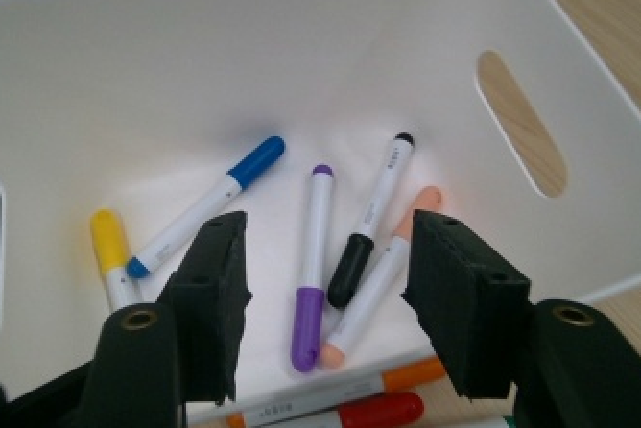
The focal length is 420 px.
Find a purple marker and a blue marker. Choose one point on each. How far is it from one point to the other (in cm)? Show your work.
Purple marker: pixel (313, 261), depth ≈ 26.3 cm
Blue marker: pixel (204, 204), depth ≈ 27.6 cm
Offset in the image plane ≈ 8.0 cm
Depth offset = 27.6 - 26.3 = 1.3 cm
Straight-line distance = √(offset in the image plane² + depth offset²) = √(8.0² + 1.3²) = 8.1 cm
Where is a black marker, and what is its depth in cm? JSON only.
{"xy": [371, 217], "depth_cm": 26.9}
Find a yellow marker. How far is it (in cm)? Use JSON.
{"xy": [108, 254], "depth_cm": 25.9}
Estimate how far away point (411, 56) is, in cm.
24.8
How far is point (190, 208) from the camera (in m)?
0.276
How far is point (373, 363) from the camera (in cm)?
24.1
